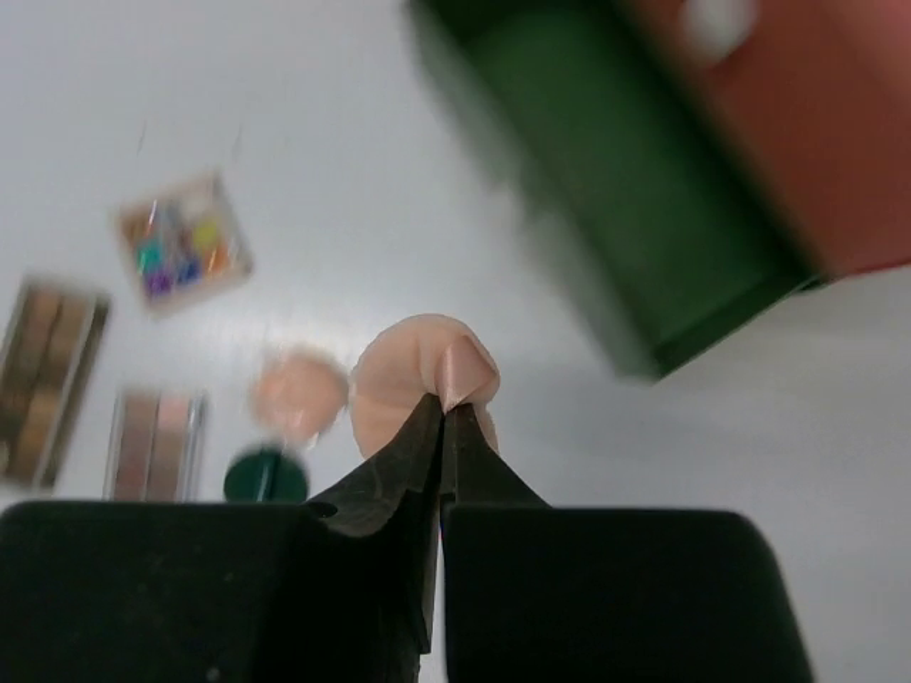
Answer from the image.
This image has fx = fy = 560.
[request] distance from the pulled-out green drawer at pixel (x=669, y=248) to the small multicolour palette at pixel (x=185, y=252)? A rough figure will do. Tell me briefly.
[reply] Best guess: 30 centimetres.
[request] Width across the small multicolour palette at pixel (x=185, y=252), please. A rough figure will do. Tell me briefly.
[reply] 7 centimetres wide.
